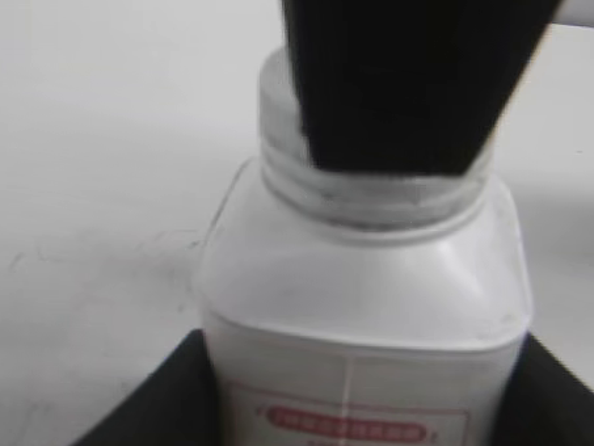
### Give me the direct distance from the surface at (363,364) to the surface at (441,433).
approx. 2.0cm

### Where in the image can you see the bottle? It may not be in the frame, in which case answer 'skip'.
(362,340)

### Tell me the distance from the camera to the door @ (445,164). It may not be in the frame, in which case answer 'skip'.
skip

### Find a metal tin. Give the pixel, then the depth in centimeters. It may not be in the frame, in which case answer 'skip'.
skip

